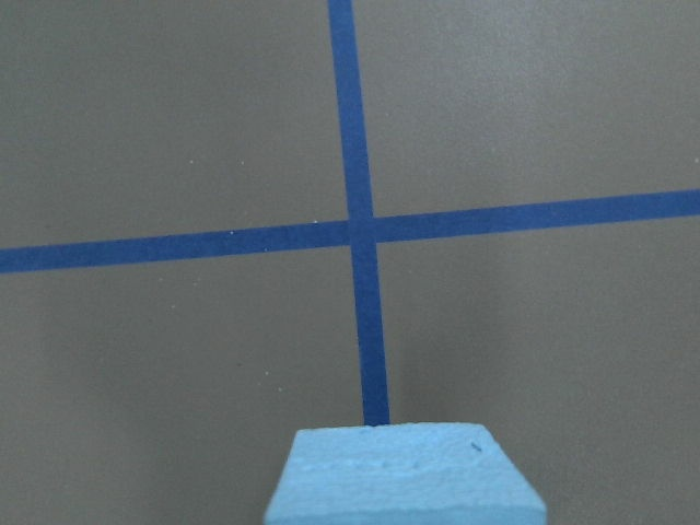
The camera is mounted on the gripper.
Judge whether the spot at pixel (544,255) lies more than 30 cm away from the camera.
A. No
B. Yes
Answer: A. No
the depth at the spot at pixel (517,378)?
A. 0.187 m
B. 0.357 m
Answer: A. 0.187 m
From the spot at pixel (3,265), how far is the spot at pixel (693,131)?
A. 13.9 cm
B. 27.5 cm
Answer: B. 27.5 cm
